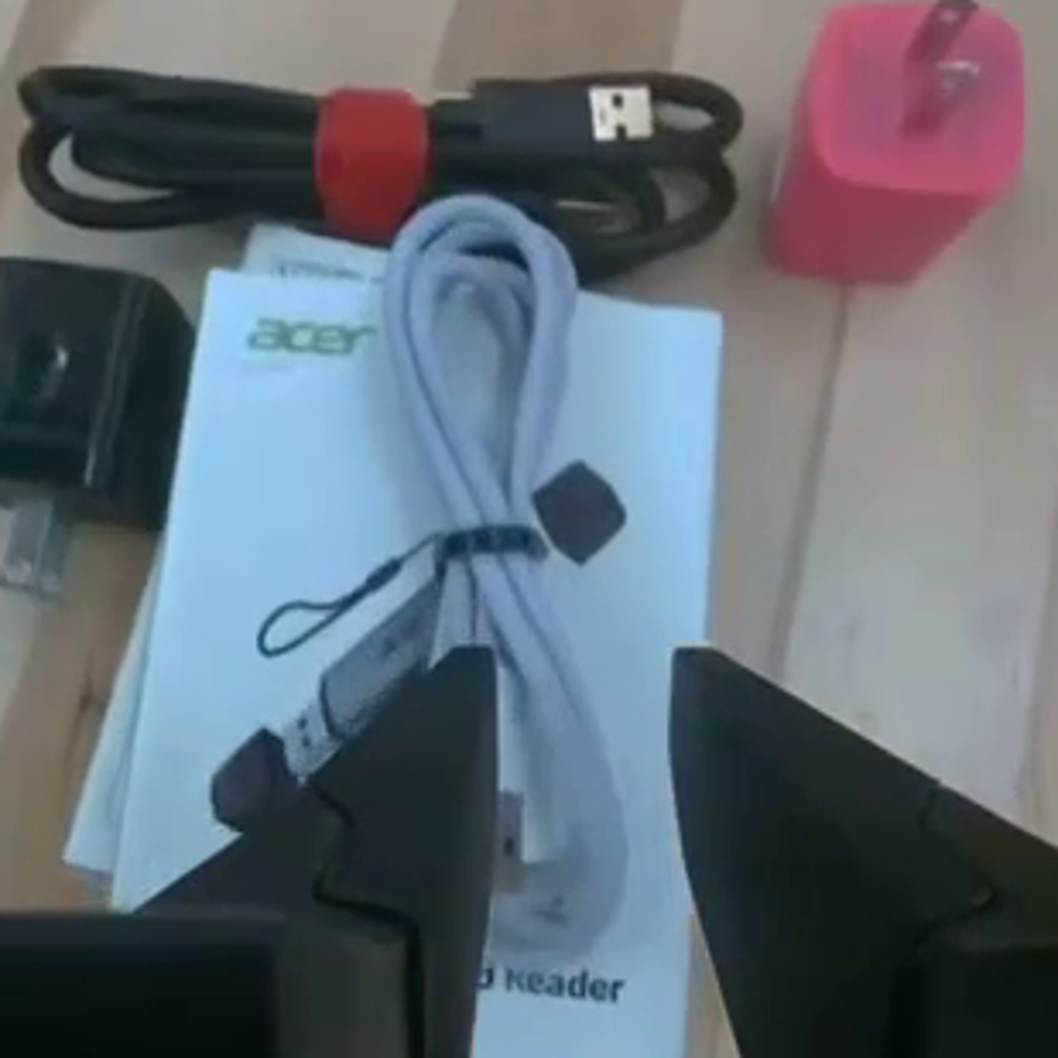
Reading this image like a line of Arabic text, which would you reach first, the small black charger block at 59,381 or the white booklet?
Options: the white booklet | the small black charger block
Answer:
the white booklet
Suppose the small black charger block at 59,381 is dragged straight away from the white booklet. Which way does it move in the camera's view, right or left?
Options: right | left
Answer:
left
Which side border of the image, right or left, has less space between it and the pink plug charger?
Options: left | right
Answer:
right
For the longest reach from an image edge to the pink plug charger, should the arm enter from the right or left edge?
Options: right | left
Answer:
left
